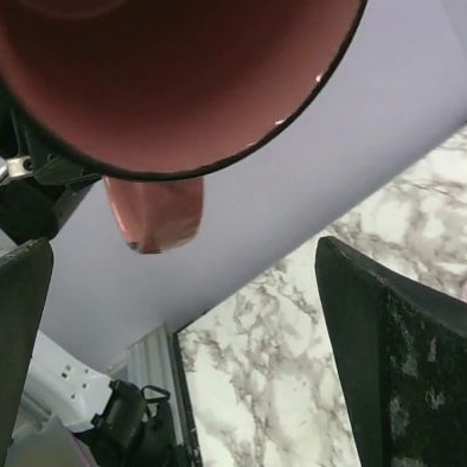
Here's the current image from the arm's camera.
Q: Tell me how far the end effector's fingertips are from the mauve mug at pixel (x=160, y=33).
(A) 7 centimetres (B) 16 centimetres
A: (A)
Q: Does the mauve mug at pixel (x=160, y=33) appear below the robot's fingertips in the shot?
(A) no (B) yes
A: (A)
